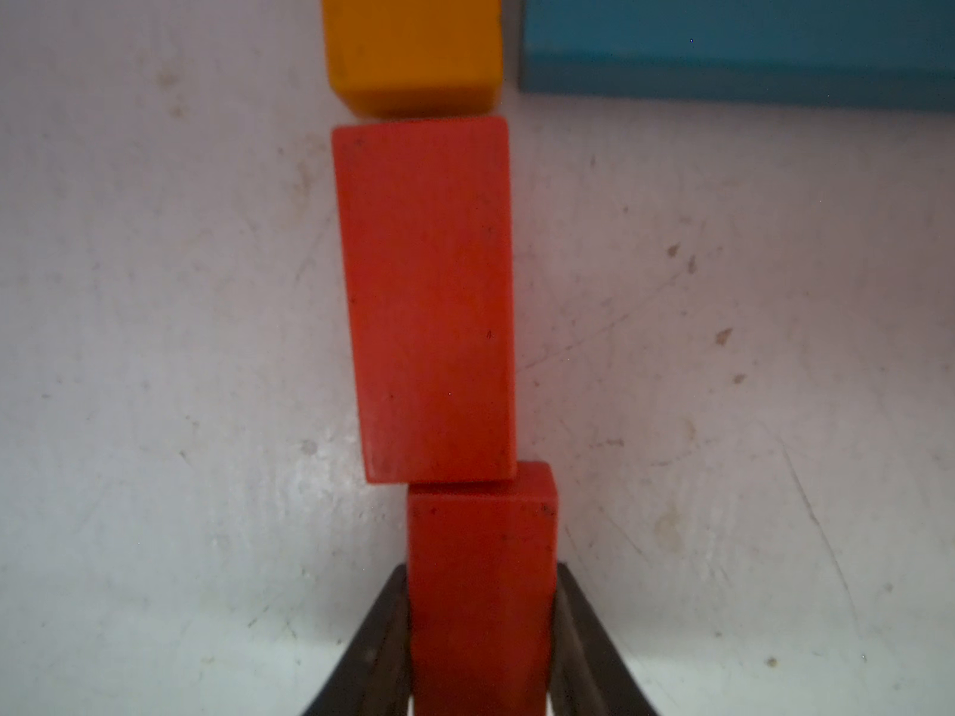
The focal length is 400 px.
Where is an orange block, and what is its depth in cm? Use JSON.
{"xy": [412, 53], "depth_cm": 6.4}
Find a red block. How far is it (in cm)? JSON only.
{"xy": [476, 600], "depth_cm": 7.9}
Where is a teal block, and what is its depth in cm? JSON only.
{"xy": [949, 55], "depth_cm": 6.3}
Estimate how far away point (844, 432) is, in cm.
9.0
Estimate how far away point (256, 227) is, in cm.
8.2
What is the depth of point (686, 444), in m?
0.091
